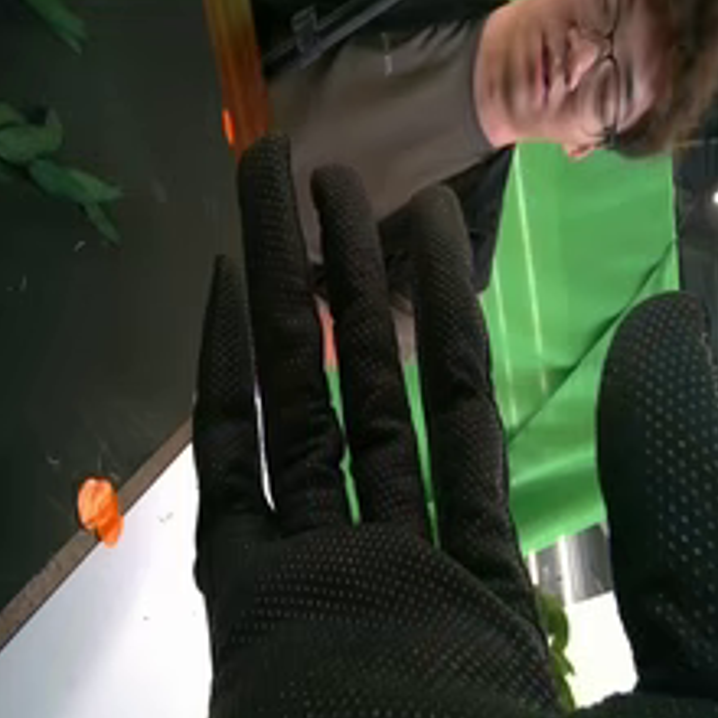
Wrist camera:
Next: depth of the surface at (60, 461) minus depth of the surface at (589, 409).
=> -123.1 centimeters
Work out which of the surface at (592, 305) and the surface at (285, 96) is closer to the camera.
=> the surface at (285, 96)
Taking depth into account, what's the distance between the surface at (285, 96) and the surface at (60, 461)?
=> 44.7 centimeters
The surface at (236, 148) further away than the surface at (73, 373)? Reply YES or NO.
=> YES
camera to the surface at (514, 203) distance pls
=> 136.9 centimeters
